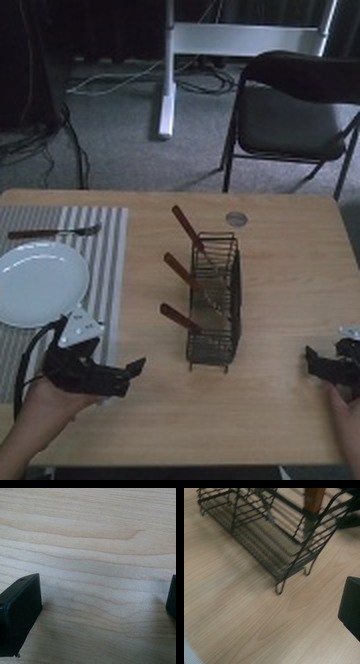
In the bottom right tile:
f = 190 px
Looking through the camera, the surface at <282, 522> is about 37.1 centimeters away.
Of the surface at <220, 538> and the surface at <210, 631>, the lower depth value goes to the surface at <210, 631>.
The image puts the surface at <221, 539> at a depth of 30.1 centimeters.
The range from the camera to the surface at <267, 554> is 30.8 centimeters.
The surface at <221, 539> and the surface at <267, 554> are 8.1 centimeters apart.
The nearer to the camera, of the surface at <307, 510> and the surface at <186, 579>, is the surface at <307, 510>.
